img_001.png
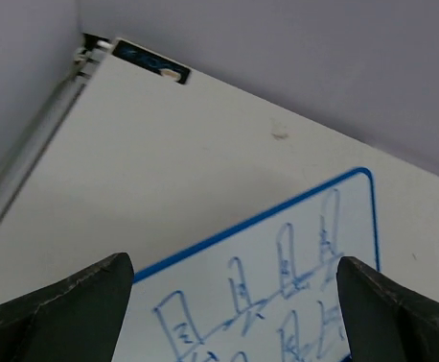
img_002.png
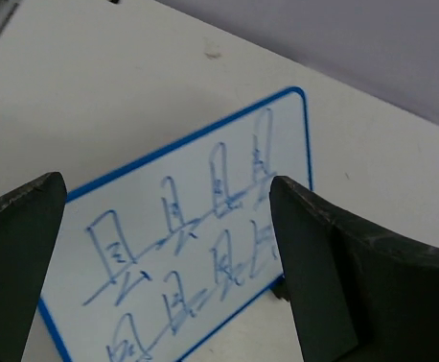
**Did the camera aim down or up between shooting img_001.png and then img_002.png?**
down

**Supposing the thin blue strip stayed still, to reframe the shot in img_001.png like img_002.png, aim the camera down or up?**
down

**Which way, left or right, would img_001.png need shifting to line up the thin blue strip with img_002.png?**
left

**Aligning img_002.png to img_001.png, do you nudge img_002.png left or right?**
right

